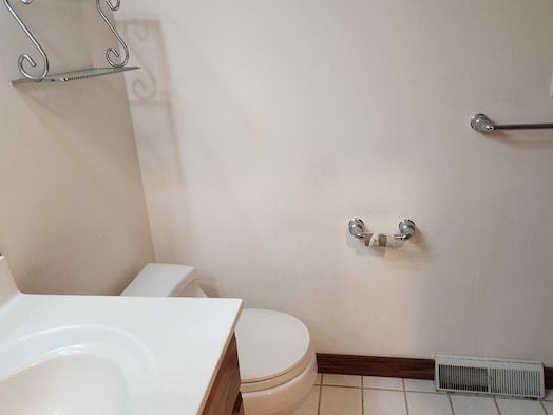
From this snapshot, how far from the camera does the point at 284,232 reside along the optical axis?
167 cm

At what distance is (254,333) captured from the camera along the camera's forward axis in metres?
1.45

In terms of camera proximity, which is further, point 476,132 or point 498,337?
point 498,337

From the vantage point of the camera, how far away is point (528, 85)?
1.33 meters

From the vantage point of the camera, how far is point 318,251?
5.48 feet

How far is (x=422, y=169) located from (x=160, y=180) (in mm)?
977

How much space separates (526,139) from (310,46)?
785mm

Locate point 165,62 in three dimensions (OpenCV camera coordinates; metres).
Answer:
(-0.39, -0.51, 1.51)

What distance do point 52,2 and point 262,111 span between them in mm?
687

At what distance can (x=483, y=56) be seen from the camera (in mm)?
1326

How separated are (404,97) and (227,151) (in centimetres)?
66

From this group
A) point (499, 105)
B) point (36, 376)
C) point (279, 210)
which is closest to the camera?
point (36, 376)

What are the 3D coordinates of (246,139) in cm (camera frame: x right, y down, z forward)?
(-11, -25, 155)

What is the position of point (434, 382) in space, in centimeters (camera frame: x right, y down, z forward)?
(65, 72, 176)

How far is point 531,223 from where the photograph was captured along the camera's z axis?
1.49 metres

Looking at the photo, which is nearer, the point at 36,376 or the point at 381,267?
the point at 36,376

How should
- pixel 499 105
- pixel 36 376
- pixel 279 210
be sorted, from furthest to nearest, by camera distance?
1. pixel 279 210
2. pixel 499 105
3. pixel 36 376

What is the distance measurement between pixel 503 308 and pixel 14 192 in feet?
5.44

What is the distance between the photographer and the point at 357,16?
4.42ft

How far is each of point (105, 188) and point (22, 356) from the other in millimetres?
655

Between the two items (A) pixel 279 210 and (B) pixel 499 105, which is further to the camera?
(A) pixel 279 210

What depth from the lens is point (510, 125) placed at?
1.37 m

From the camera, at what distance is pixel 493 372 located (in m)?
1.69
